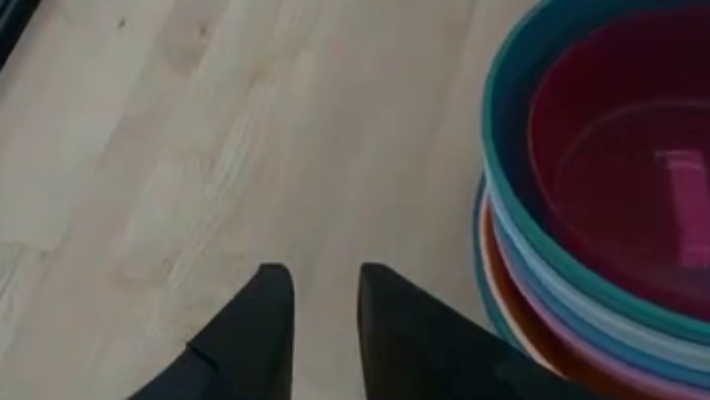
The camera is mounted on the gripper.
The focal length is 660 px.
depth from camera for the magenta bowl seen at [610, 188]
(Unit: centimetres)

24.9 cm

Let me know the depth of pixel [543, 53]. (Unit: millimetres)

244 mm

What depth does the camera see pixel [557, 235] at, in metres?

0.218 m

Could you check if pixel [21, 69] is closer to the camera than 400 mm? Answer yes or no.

no

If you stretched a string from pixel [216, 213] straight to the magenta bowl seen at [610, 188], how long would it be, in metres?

0.232 m

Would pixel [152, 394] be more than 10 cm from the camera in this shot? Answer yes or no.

no

